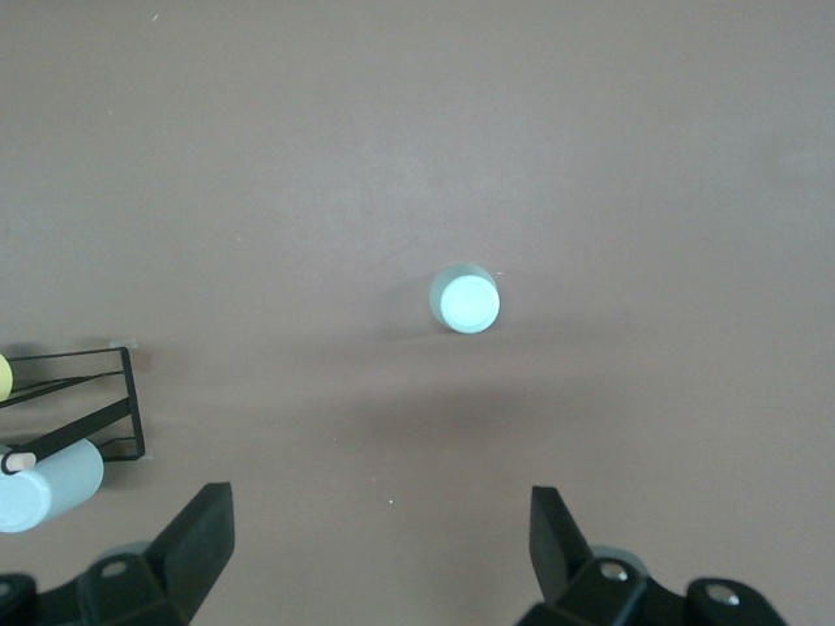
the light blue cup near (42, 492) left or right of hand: left
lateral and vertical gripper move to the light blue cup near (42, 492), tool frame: left 31.1 cm, down 12.2 cm
